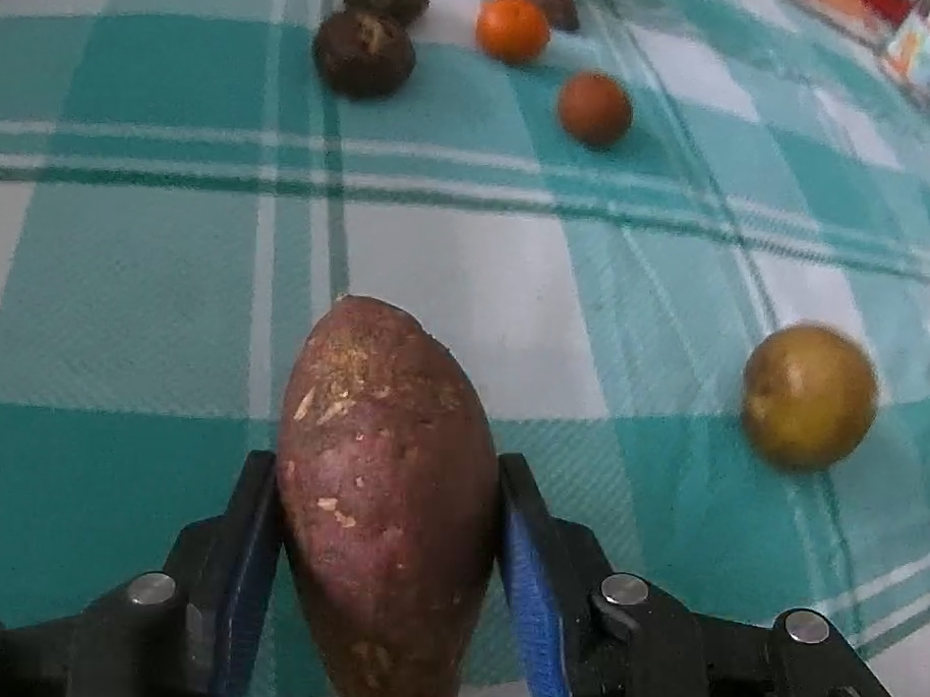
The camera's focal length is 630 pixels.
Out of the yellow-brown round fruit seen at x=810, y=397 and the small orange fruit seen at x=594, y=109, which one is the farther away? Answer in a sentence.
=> Of the pair the yellow-brown round fruit seen at x=810, y=397 and the small orange fruit seen at x=594, y=109, the one farther out is the small orange fruit.
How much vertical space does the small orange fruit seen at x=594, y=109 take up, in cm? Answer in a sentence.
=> As it sits, the small orange fruit seen at x=594, y=109 is 2.4cm tall.
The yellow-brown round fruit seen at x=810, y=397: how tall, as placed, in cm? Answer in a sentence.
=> The yellow-brown round fruit seen at x=810, y=397 stands 4.3cm high.
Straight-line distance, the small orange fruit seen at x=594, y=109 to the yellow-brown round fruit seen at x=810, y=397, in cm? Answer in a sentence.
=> Taking depth into account, the small orange fruit seen at x=594, y=109 and the yellow-brown round fruit seen at x=810, y=397 are 13.7cm apart.
